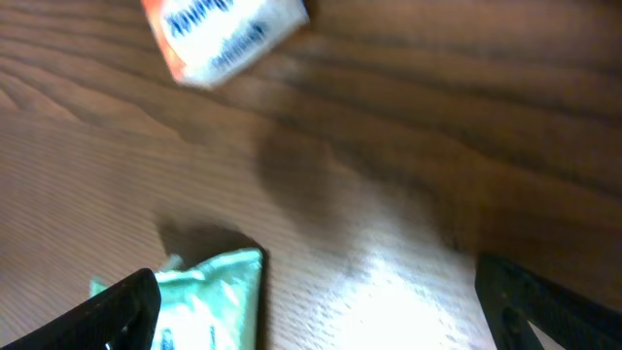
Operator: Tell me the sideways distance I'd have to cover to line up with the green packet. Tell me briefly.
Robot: 4 centimeters left, approximately.
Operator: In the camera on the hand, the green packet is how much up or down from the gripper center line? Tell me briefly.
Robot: About 2 centimeters down.
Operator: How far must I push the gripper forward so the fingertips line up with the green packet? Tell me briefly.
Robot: 2 centimeters in the pointing direction.
